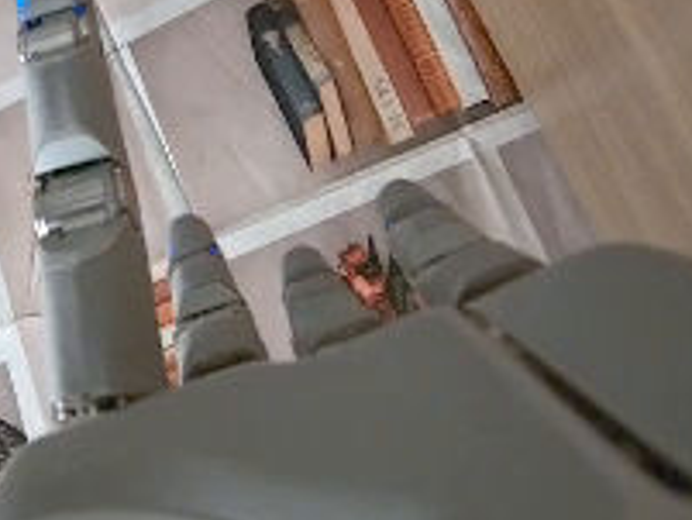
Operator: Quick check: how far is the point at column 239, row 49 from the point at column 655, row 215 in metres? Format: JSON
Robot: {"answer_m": 0.268}
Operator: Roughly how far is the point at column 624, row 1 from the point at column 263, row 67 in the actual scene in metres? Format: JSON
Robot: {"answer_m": 0.250}
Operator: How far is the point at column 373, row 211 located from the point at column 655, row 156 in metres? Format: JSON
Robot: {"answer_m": 0.176}
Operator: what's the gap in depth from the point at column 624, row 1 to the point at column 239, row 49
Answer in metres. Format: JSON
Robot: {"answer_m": 0.185}
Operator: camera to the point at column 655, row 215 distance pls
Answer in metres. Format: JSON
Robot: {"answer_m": 0.456}
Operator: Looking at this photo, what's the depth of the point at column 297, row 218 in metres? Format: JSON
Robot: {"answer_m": 0.549}
